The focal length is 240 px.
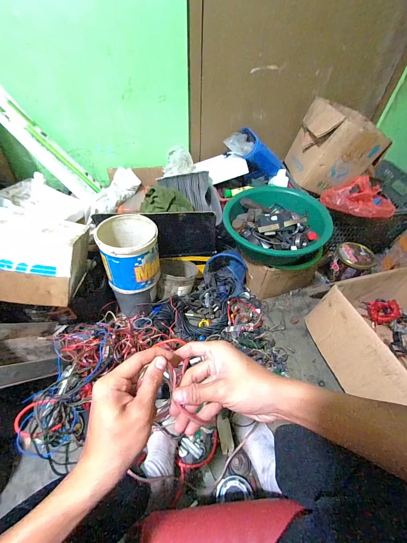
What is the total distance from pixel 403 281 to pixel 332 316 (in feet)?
1.206

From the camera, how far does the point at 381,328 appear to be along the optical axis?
2.947 feet

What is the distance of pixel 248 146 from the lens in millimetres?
911

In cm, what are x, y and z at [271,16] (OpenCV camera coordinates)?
(22.3, -83.6, 78.3)

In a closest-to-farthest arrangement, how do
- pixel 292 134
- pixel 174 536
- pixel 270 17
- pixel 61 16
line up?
pixel 174 536, pixel 61 16, pixel 270 17, pixel 292 134

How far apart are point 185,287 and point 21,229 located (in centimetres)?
52.8

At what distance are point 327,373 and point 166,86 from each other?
113.9 centimetres

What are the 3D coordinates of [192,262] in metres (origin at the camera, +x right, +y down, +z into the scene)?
(-0.046, -0.036, 0.960)

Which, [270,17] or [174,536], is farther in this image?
[270,17]

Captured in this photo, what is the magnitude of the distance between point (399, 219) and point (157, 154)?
113.2 centimetres

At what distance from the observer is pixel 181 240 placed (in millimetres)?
902

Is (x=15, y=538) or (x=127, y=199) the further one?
(x=127, y=199)

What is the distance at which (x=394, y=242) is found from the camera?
3.609ft

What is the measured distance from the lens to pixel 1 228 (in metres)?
0.602

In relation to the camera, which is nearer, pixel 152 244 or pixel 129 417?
pixel 129 417

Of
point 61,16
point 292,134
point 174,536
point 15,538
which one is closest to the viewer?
point 15,538

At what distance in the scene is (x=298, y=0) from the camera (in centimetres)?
76.4

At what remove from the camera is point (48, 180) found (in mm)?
997

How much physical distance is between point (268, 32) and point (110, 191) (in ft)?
2.565

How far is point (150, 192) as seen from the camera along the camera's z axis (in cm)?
86.9

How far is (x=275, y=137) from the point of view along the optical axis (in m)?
1.059

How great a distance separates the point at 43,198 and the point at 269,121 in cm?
97.3

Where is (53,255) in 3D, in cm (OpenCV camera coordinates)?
(-39.0, -4.2, 61.9)
